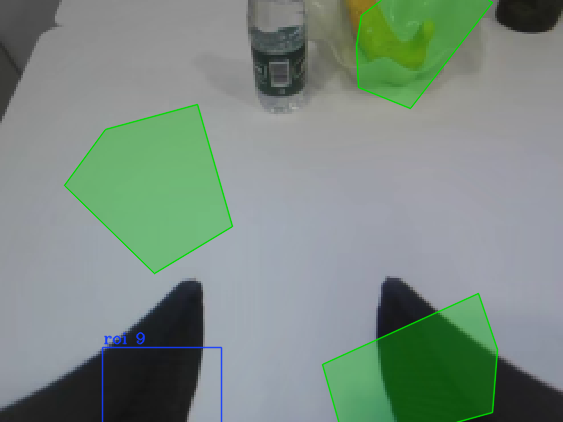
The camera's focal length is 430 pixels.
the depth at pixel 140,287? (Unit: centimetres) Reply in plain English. It's 36.2 cm away.
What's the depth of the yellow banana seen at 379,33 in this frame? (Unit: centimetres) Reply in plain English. 51.7 cm.
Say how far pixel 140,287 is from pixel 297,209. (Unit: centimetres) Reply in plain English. I get 15.3 cm.
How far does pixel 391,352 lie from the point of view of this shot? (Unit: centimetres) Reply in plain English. Maybe 10.7 cm.
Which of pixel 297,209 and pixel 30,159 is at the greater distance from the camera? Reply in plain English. Pixel 30,159.
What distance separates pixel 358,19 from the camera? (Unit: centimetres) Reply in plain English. About 53.7 cm.
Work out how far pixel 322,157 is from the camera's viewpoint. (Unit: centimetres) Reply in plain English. That's 44.3 cm.
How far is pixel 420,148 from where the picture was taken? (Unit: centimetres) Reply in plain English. It's 44.1 cm away.
